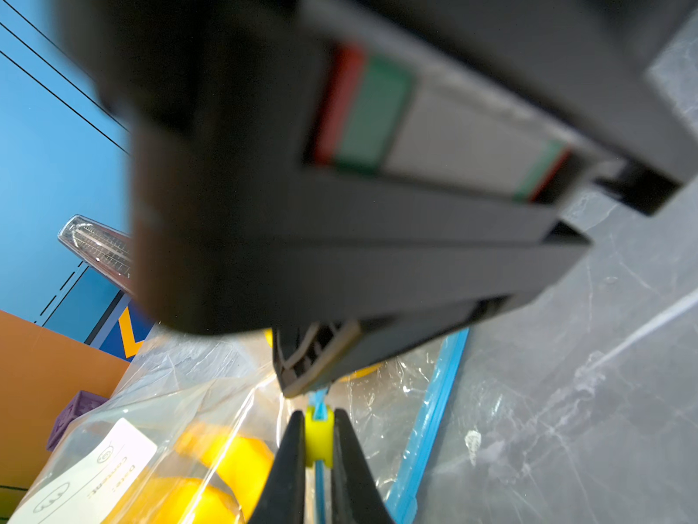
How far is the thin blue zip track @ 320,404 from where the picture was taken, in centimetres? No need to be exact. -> 9 centimetres
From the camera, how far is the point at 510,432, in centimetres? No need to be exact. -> 15 centimetres
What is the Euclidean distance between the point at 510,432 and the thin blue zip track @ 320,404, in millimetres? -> 113 millimetres
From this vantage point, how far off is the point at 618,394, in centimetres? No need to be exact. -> 14 centimetres
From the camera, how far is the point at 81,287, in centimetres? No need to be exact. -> 48 centimetres
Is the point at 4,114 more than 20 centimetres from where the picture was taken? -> yes
